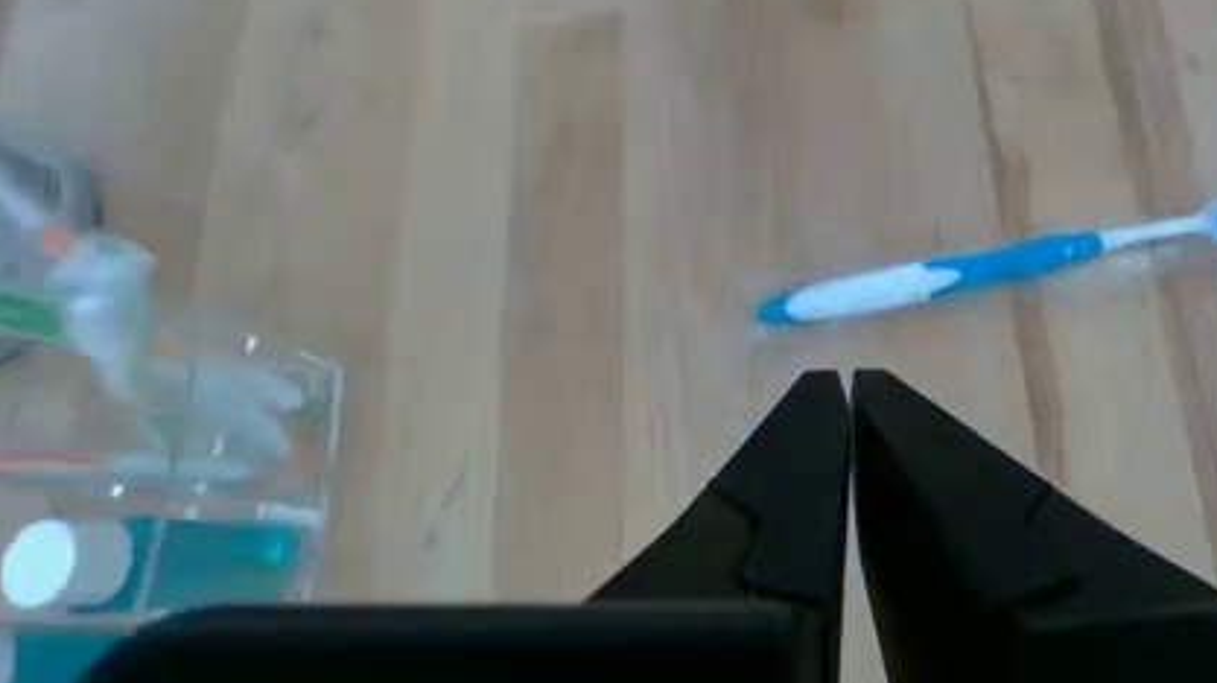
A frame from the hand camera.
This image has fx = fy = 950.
**Question:** What is the longest measurement of the white cap seen at [65, 561]? [millimeters]
**Answer:** 33 millimetres

**Question:** How wide is the white cap seen at [65, 561] where the fingers would close on it? [millimeters]
**Answer:** 21 millimetres

**Question:** If I'm looking through this camera, how far away is the white cap seen at [65, 561]? [millimeters]
**Answer:** 249 millimetres

